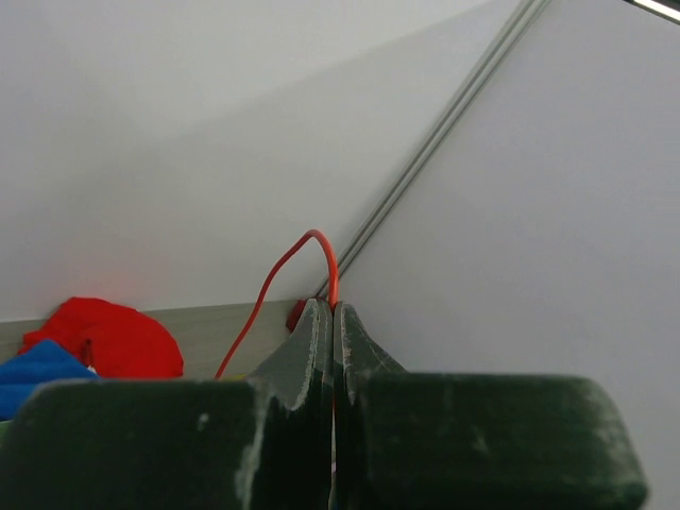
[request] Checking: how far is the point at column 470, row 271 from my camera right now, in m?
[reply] 0.874 m
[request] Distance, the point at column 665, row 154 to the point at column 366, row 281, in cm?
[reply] 65.3 cm
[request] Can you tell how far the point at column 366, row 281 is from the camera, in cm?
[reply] 106.9 cm
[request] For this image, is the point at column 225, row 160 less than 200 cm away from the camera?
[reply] Yes
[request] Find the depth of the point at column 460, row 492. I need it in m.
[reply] 0.029 m
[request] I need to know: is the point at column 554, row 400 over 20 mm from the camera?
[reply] Yes
